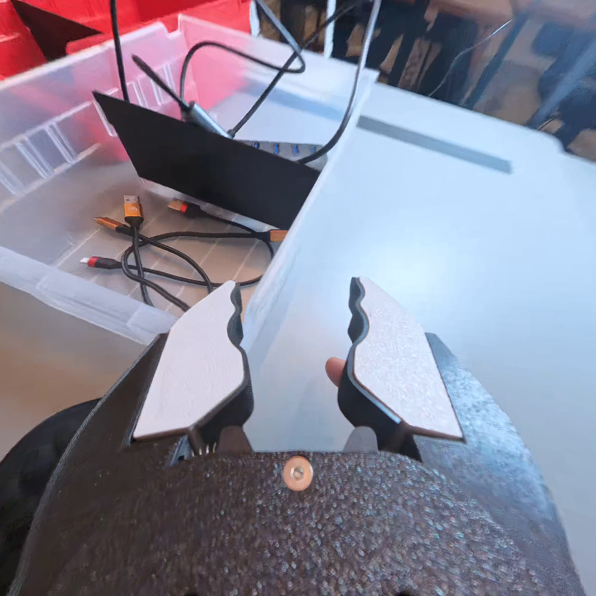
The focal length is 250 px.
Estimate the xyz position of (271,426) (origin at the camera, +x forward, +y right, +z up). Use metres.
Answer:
(0.171, -0.018, -0.088)

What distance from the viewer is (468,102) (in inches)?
58.94

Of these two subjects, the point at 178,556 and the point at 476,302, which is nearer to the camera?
the point at 178,556

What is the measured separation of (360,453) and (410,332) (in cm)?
5.1

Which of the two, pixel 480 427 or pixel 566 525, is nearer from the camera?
pixel 480 427

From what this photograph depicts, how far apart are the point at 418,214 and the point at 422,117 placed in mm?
263

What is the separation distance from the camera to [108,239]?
231 millimetres

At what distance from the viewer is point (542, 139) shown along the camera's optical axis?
452 mm

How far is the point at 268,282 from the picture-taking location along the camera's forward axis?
0.445 feet

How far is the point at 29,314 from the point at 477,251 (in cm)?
42.3

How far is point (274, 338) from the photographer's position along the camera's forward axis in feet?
0.665

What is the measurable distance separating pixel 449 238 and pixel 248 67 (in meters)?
0.333

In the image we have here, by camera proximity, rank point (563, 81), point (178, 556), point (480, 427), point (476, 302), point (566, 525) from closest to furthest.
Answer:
point (178, 556) < point (480, 427) < point (566, 525) < point (476, 302) < point (563, 81)

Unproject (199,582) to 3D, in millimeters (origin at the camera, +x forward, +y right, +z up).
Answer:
(37, -15, -43)

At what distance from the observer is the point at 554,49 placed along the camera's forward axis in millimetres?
1143

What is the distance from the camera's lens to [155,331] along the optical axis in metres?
0.143

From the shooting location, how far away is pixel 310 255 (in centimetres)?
25.2

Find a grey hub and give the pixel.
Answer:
[283,148]
